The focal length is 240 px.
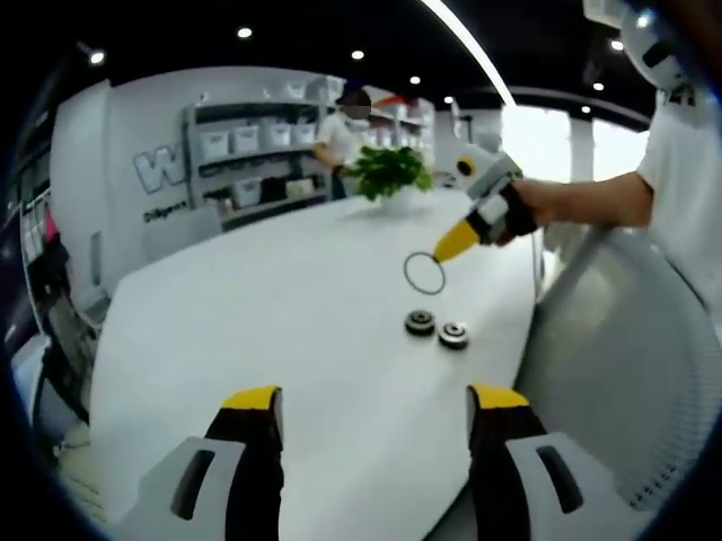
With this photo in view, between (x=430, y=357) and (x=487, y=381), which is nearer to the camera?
(x=487, y=381)

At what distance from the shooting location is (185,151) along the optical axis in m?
1.670

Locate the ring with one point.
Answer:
(425, 272)

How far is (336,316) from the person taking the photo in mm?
369

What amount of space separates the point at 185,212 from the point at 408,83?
438.6 centimetres

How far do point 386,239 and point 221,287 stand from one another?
46.6 centimetres

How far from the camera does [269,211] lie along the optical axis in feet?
8.488

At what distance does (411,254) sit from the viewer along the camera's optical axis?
58.4 cm

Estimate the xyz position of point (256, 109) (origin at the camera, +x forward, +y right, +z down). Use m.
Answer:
(1.803, -1.137, -1.688)

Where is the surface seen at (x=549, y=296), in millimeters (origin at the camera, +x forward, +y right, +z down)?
(329, 314, 36)

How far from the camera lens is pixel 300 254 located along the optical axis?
0.632m

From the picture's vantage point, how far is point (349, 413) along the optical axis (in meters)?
0.214

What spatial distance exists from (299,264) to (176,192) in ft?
7.529

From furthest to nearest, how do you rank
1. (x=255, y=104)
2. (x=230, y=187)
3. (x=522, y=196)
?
(x=230, y=187) > (x=255, y=104) > (x=522, y=196)

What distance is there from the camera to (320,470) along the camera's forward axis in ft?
0.511

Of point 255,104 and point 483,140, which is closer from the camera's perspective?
point 483,140

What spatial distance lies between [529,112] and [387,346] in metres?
5.640

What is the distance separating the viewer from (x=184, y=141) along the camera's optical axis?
1.615m
